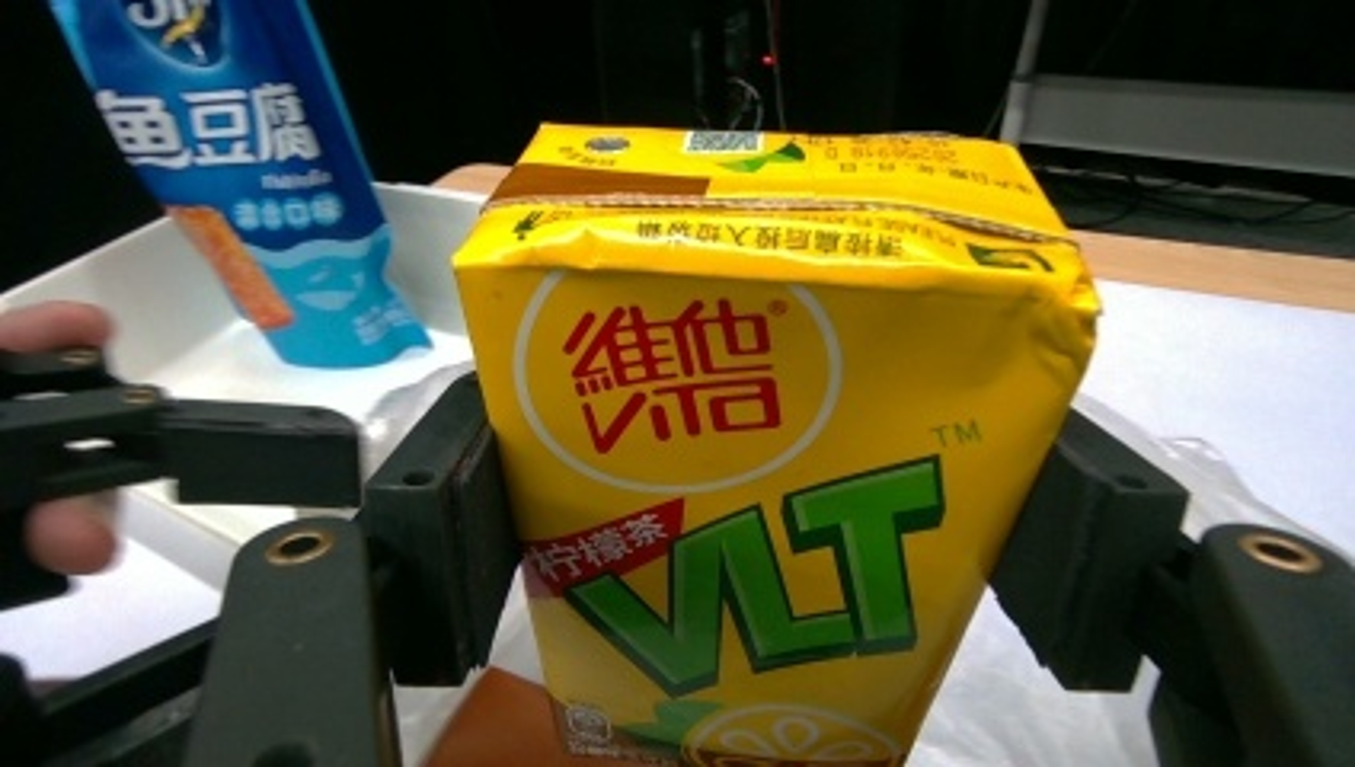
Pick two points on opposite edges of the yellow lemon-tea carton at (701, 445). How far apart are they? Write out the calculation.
Real size: about 5.9 cm
Edges: (500, 445), (1053, 445)
Apparent size = 1053 - 500 = 553 px
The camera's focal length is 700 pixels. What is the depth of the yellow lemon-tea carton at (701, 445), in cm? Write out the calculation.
Depth = focal length * real size / apparent size = 700 * 5.9 / 553 = 7.5 cm
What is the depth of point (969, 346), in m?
0.064
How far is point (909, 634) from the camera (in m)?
0.086
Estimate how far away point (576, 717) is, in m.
0.105
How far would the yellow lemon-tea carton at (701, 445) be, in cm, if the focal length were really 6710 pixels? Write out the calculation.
Depth = focal length * real size / apparent size = 6710 * 5.9 / 553 = 71.6 cm
